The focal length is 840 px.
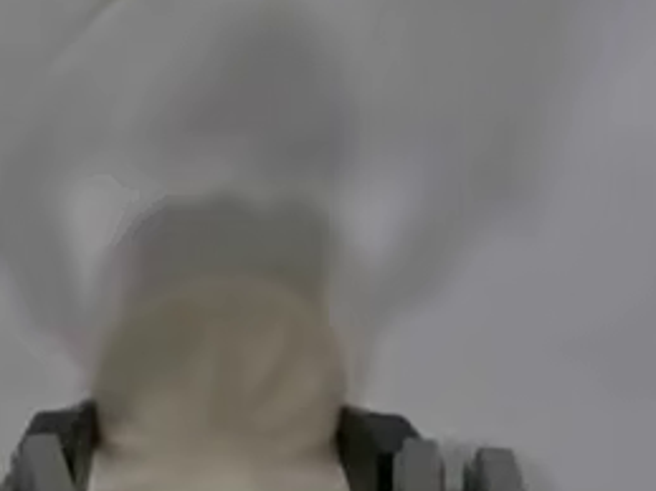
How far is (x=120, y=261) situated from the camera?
0.239 m

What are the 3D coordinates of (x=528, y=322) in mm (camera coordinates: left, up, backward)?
(-60, -24, -274)

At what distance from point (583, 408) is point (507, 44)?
0.116 metres

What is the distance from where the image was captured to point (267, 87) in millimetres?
242

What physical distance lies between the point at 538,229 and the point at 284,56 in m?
0.094

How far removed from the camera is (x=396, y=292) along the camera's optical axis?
264 mm

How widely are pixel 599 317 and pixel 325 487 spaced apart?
104 mm

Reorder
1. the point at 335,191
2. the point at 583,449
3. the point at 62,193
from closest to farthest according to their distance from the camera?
the point at 62,193
the point at 335,191
the point at 583,449

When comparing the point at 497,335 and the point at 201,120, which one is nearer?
the point at 201,120

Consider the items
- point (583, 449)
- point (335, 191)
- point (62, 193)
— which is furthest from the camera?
point (583, 449)

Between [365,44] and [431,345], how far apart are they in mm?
94

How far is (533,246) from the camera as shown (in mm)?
270

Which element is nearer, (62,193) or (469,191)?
(62,193)

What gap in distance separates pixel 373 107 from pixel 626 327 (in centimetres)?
10.6

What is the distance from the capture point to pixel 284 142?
0.813 ft

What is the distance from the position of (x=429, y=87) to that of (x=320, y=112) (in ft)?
0.108

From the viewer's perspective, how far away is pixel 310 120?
0.248 meters

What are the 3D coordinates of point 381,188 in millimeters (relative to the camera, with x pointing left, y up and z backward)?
(-15, 17, -257)

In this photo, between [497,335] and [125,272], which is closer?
[125,272]

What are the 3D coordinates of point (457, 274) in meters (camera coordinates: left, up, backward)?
(-0.038, -0.009, -0.267)

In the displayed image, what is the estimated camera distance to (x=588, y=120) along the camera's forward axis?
0.874 ft

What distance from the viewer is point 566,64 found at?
0.854 ft

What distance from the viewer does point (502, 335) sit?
27.3cm
